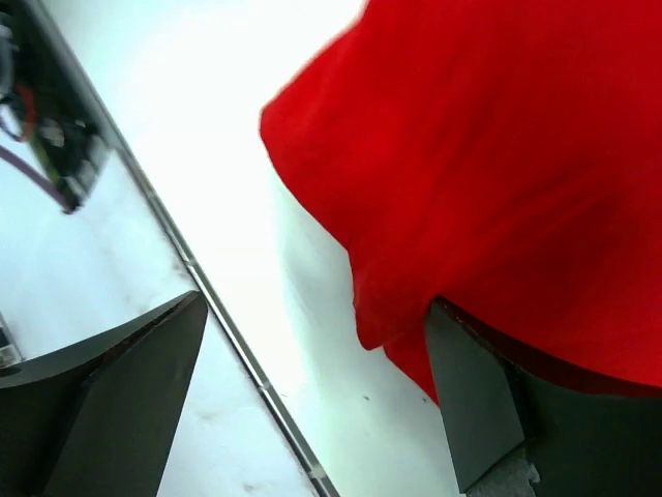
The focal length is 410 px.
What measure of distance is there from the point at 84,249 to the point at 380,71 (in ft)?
1.029

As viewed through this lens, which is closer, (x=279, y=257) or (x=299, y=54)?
(x=299, y=54)

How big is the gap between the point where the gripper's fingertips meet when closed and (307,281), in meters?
0.065

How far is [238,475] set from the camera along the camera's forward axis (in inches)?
12.52

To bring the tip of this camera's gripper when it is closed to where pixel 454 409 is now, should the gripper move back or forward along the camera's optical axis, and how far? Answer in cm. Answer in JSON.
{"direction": "back", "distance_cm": 3.7}

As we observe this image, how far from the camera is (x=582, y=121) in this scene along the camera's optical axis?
11.8cm

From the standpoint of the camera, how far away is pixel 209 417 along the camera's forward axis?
316 millimetres

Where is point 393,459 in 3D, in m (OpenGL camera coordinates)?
(0.034, -0.111, -0.220)

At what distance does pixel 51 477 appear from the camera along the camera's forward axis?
70 mm

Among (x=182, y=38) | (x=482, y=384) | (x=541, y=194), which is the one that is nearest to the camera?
(x=482, y=384)

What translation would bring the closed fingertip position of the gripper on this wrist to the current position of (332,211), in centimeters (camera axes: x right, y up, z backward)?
(0.7, 3.4, -1.7)

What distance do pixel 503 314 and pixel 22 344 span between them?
0.644 meters

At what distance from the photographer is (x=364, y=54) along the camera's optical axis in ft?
0.481

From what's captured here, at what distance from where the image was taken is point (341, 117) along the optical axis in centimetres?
15.4

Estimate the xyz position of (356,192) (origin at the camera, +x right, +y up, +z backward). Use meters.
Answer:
(0.010, 0.024, -0.156)

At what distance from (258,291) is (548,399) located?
19.1cm

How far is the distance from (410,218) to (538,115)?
52mm

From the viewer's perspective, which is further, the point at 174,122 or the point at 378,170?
the point at 174,122

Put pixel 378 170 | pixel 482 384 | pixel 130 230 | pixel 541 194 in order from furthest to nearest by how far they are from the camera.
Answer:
pixel 130 230, pixel 378 170, pixel 541 194, pixel 482 384

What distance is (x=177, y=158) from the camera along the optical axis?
0.799 feet

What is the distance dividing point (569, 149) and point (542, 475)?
0.093 m

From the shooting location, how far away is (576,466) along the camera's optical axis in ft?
0.201

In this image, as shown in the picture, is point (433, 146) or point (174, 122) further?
point (174, 122)

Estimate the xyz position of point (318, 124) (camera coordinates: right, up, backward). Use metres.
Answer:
(-0.005, 0.051, -0.159)

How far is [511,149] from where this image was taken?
0.129 metres

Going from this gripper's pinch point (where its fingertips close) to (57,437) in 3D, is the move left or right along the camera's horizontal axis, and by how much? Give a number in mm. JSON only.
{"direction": "left", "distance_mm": 40}

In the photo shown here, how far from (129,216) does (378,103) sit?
216mm
